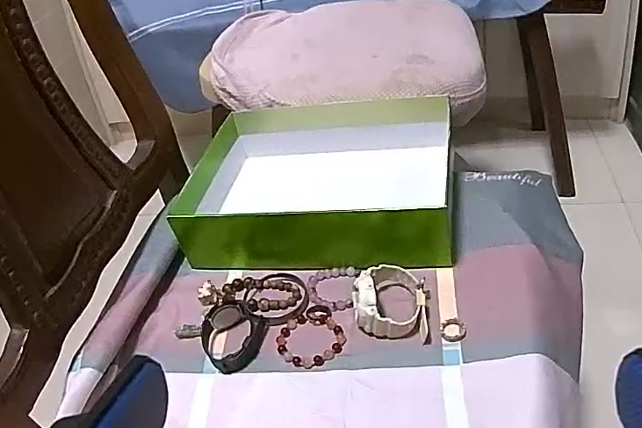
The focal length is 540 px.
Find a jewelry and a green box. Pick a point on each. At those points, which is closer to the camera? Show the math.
Jewelry: pixel (326, 321), depth ~ 46.8 cm
Green box: pixel (316, 185), depth ~ 62.5 cm
Compare the depths: 46.8 < 62.5
Answer: jewelry
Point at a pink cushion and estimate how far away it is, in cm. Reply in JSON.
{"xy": [385, 47], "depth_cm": 73.4}
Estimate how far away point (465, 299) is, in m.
0.471
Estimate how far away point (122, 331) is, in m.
0.445
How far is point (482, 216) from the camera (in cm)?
54.6
